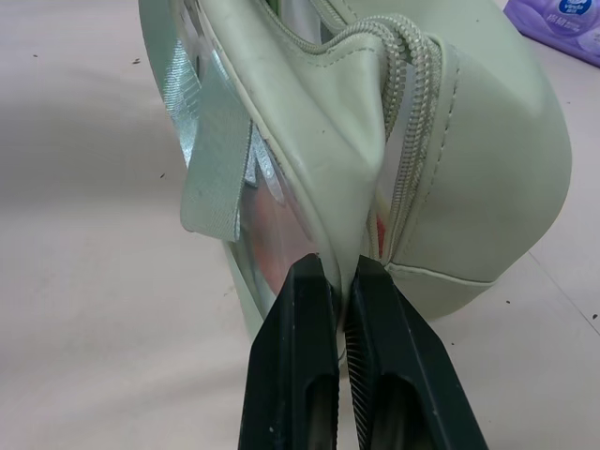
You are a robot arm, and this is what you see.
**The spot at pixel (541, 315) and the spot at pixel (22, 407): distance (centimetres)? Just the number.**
26.2

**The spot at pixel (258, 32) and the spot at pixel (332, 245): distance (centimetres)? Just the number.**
5.3

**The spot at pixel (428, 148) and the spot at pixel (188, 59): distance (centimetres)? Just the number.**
13.4

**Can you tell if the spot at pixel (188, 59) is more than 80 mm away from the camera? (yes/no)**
yes

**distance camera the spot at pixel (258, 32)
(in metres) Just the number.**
0.086

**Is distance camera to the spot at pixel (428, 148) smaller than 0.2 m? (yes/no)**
yes

